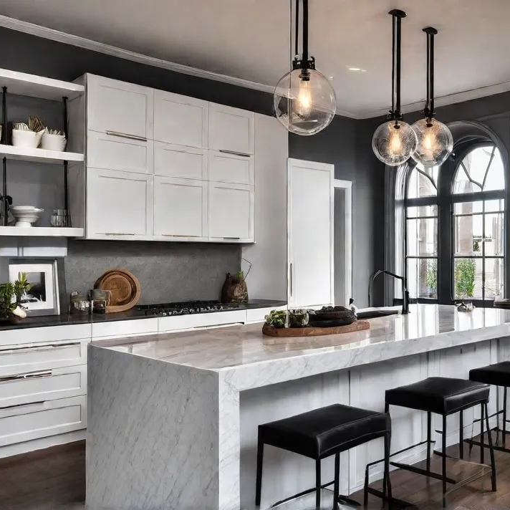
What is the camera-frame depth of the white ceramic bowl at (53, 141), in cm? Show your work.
Edge pixels: (41, 140), (66, 144)
True size parallel to the image plane ~ 19.0 cm
Size in pixels = sqrt((66 - 41)**2 + (144 - 140)**2) = 25 px
Focal length ~ 580 px
Depth = focal length * true size / size in pixels = 580 * 19.0 / 25 = 440.8 cm
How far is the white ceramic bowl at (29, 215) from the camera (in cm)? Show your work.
Edge pixels: (10, 210), (43, 210)
True size parallel to the image plane ~ 24.1 cm
Size in pixels = 43 - 10 = 33 px
Depth = focal length * true size / size in pixels = 580 * 24.1 / 33 = 423.6 cm
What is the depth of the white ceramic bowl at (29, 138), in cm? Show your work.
Edge pixels: (11, 138), (40, 140)
True size parallel to the image plane ~ 21.0 cm
Size in pixels = sqrt((40 - 11)**2 + (140 - 138)**2) = 29 px
Depth = focal length * true size / size in pixels = 580 * 21.0 / 29 = 420.0 cm
